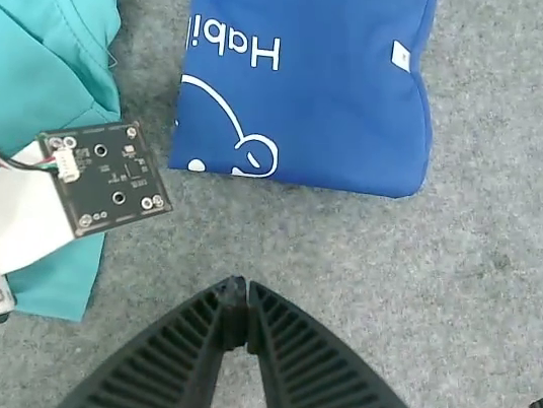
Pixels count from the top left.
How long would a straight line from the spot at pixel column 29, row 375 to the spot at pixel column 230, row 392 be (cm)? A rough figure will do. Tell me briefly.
Roughly 11 centimetres.
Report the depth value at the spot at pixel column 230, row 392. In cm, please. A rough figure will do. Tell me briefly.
About 27 centimetres from the camera.
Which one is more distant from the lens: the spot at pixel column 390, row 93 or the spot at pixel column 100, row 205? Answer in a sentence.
It would be the spot at pixel column 390, row 93.
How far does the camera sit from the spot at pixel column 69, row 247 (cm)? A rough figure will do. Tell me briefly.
Around 26 centimetres.
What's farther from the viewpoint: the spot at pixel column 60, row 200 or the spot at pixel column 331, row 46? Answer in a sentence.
It would be the spot at pixel column 331, row 46.
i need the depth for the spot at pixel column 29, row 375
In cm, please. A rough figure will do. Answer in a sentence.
It's roughly 25 centimetres from the lens.
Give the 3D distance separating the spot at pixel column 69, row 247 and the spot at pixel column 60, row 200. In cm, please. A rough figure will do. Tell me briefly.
11 centimetres
